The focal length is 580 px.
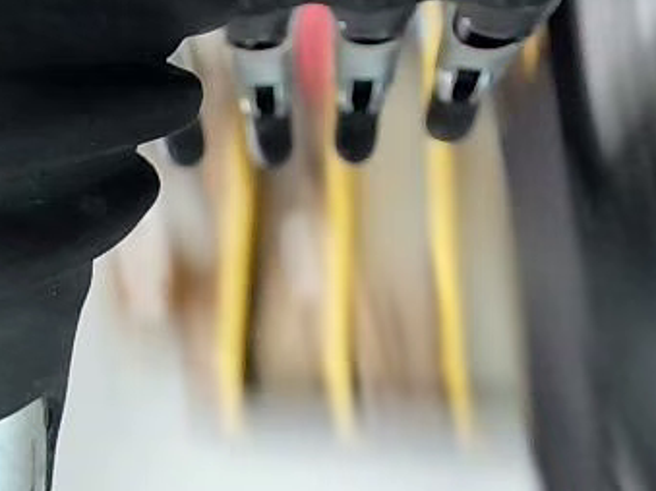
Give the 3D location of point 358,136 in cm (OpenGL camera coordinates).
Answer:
(0.9, 3.4, -18.4)

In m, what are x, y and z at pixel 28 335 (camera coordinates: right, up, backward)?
(-0.034, -0.010, -0.065)

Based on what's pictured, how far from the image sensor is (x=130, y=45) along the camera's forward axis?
0.058 m

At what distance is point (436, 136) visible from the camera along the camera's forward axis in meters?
0.189

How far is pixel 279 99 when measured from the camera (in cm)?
17.3

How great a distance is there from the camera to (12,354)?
0.064m

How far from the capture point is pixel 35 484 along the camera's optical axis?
78 millimetres

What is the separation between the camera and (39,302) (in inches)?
2.54

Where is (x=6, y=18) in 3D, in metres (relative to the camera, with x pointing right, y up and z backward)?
(-0.026, 0.019, -0.046)

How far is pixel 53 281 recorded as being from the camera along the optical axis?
0.066 m

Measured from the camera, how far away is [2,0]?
0.045 metres

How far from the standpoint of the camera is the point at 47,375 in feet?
0.236
